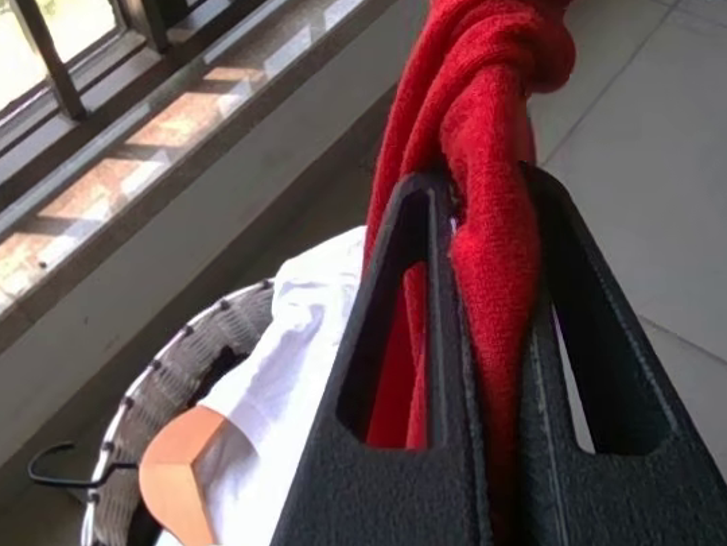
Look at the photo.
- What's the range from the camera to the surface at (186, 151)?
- 1.027 metres
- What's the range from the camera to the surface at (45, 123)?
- 0.986 metres
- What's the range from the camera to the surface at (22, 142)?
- 0.971 metres
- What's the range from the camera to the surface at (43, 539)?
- 1.063 metres
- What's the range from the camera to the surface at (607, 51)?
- 1.463 metres
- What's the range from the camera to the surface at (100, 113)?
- 1.001 metres
